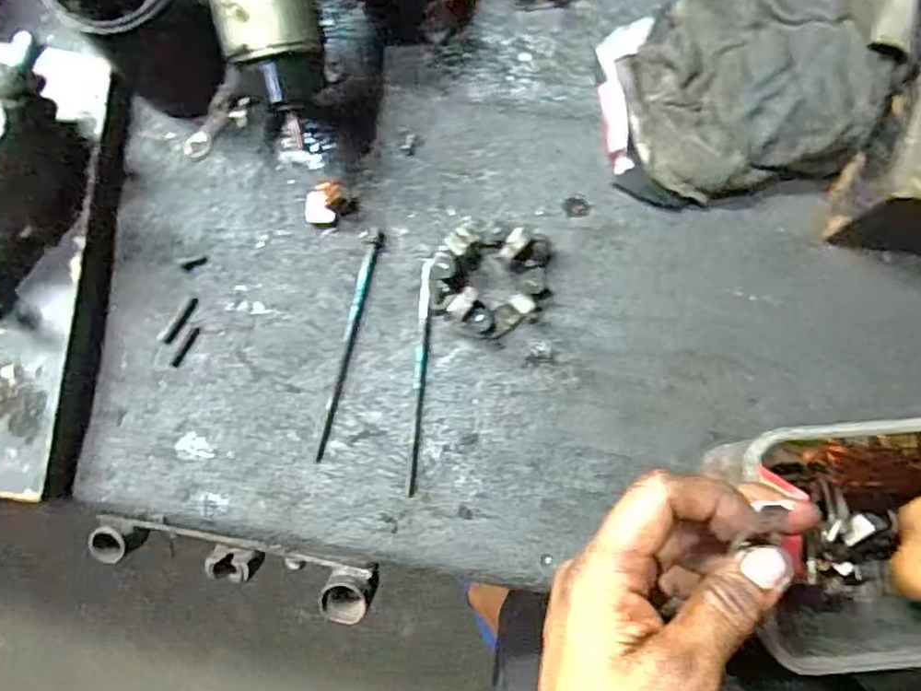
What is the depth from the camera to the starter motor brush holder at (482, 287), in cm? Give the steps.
Edges: (429, 290), (552, 290)
True size across the view ≈ 7.2 cm
Apparent size = 552 - 429 = 123 px
Focal length ≈ 670 px
Depth = focal length * true size / apparent size = 670 * 7.2 / 123 = 39.2 cm
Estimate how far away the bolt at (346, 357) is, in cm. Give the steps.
Edges: (376, 228), (322, 459)
True size across the view ≈ 14.5 cm
Apparent size = sqrt((376 - 322)^2 + (459 - 228)^2) = 237 px
Depth = focal length * true size / apparent size = 670 * 14.5 / 237 = 41.0 cm
